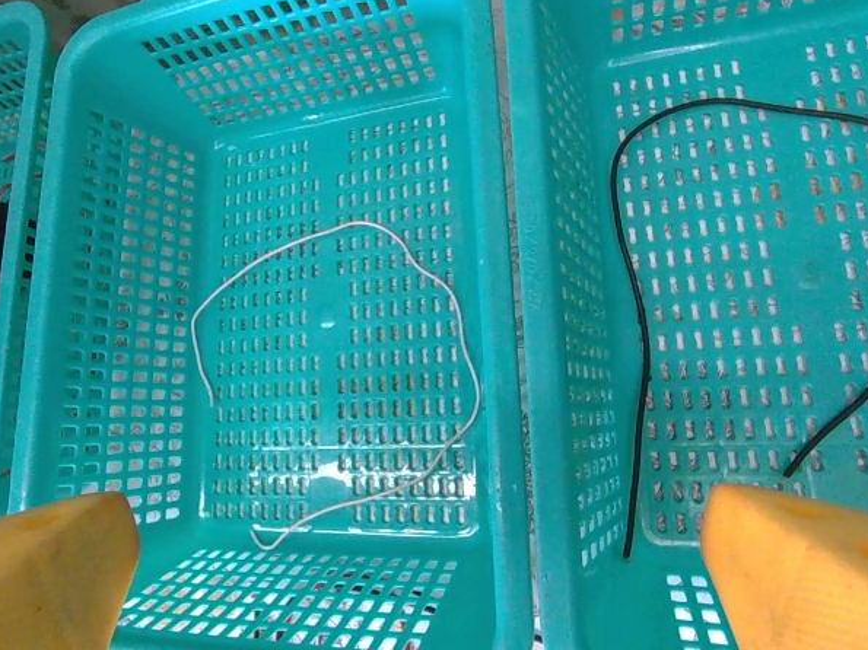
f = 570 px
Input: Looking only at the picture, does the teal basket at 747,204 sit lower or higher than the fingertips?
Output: higher
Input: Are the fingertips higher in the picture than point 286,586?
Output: yes
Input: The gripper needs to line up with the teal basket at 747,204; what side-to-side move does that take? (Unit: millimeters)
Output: right by 179 millimeters
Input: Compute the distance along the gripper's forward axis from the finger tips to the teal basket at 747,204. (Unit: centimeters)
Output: 22.3 centimeters
